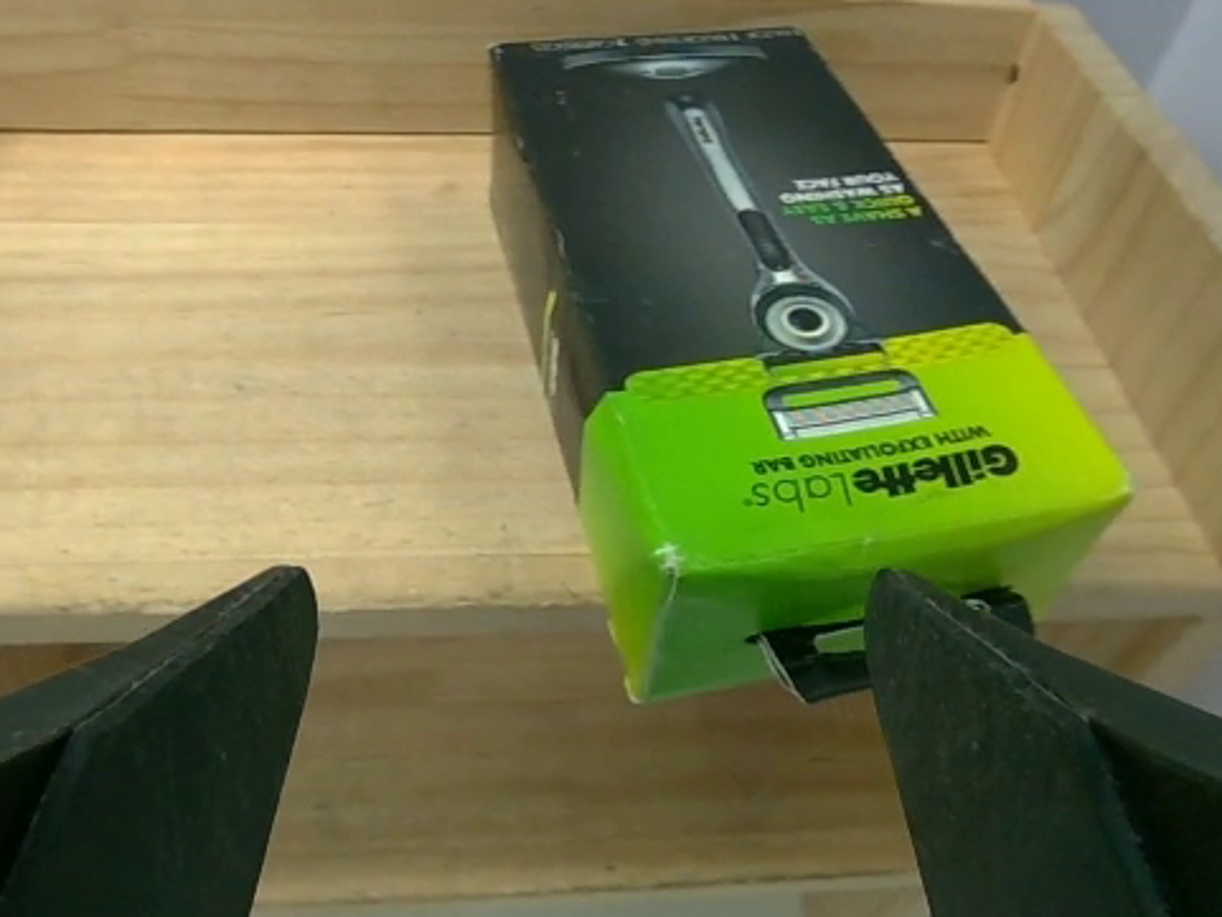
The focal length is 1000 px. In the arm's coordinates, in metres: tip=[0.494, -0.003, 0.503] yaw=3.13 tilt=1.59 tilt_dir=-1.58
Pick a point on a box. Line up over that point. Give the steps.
Box: pixel (801, 397)
Going straight down, the gripper lands at: (555, 773)
Gap right in the picture ≈ 0.048 m
Gap up in the picture ≈ 0.058 m
Picture right, in the arm's axes = (cos(yaw), sin(yaw)) = (cos(3.13), sin(3.13)) = (-1.000, 0.012)
Picture up, in the arm's axes = (-sin(yaw), cos(yaw)) = (-0.012, -1.000)
Move = gap right · picture right + gap up · picture up = 0.048 · (-1.000, 0.012) + 0.058 · (-0.012, -1.000) = (-0.049, -0.057) m
Target = tip + move = (0.494, -0.003) + (-0.049, -0.057) = (0.445, -0.060) m
Length of the move = √((-0.049)² + (-0.057)²) = 0.075 m
Lined up already (within 0.02 m)? 0.075 ≥ 0.02, so no
